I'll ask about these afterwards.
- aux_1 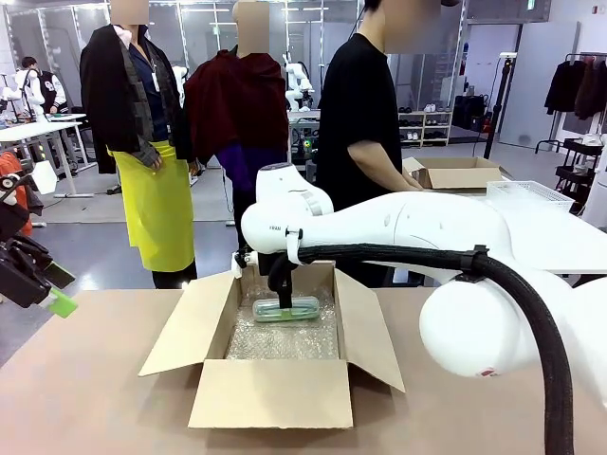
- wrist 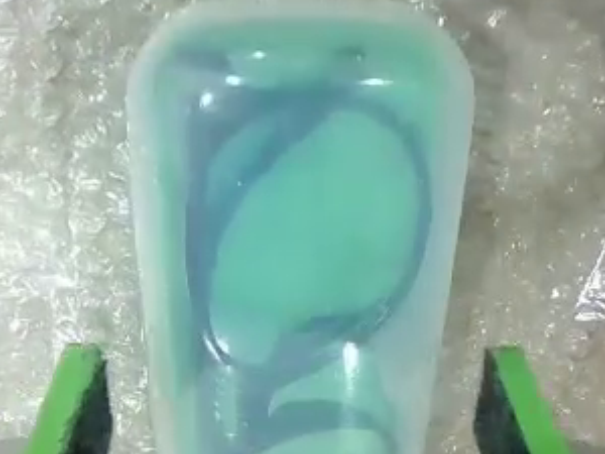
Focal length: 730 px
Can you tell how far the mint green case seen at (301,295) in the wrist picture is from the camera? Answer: I'd say 139 millimeters.
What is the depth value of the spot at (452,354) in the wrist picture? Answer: The depth is 172 millimeters.
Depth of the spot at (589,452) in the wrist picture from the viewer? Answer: 105 millimeters or so.
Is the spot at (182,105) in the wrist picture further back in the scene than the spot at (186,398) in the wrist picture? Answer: no
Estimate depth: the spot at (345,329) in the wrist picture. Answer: It's roughly 143 millimeters from the lens.
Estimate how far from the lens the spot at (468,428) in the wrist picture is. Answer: The camera is 182 millimeters from the spot at (468,428) in the wrist picture.
